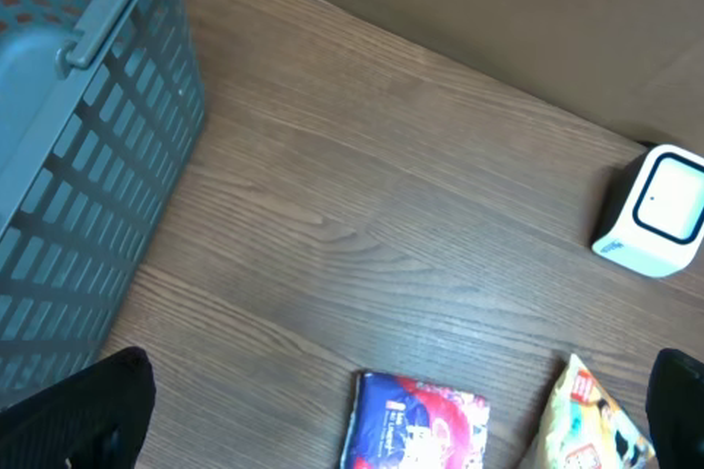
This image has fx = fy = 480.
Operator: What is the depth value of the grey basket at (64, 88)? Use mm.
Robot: 253 millimeters
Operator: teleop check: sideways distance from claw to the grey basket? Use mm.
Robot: left: 176 millimeters
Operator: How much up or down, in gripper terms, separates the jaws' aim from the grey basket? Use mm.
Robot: up: 18 millimeters
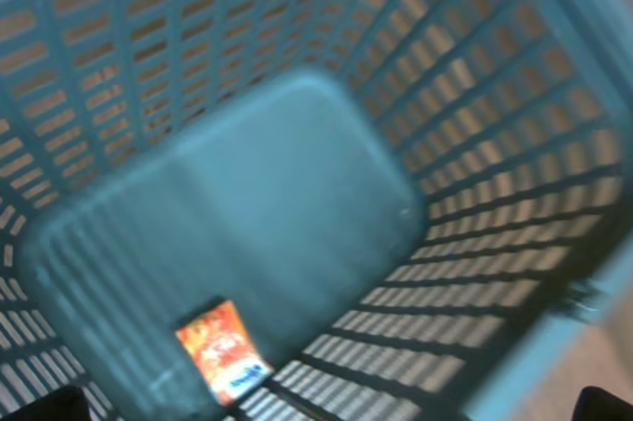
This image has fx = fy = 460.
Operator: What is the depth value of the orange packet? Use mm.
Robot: 381 millimeters
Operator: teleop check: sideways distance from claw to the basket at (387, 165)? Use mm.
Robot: right: 70 millimeters
